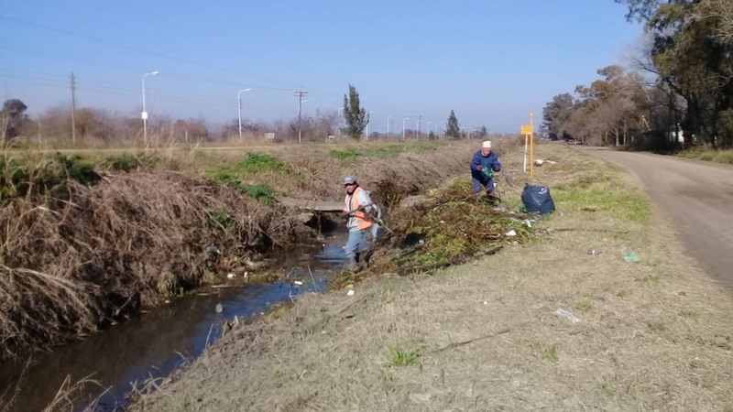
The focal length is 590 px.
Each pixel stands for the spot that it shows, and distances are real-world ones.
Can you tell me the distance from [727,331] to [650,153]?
43.3 m

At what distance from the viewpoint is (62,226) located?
933 centimetres

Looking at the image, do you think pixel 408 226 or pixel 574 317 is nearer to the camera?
pixel 574 317

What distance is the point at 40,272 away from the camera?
8133mm

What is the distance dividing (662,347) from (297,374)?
10.3 feet

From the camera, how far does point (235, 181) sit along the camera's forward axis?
15680 mm

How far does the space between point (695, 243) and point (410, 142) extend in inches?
1491

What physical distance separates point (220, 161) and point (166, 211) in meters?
10.9

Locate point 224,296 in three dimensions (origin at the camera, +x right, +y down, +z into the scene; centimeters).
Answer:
(-252, 161, 1048)

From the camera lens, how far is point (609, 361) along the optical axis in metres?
4.79

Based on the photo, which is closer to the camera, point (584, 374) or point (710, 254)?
point (584, 374)

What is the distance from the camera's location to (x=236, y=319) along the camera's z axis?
25.9ft

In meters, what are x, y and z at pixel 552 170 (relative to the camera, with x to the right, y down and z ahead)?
(7.82, -1.48, 24.70)

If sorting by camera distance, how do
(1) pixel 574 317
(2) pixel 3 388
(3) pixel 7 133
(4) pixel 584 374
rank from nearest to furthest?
(4) pixel 584 374, (1) pixel 574 317, (2) pixel 3 388, (3) pixel 7 133

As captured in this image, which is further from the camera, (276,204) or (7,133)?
(276,204)

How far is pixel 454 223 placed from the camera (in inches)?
426

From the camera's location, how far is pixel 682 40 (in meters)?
33.7

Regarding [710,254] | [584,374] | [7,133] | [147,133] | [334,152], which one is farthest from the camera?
[334,152]

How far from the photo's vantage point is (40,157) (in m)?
9.98

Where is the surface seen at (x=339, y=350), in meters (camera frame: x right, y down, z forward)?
(-0.25, 1.33, 5.44)

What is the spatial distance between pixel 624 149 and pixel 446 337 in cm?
5683

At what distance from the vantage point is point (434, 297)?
22.2 ft

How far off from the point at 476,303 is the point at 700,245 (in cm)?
493
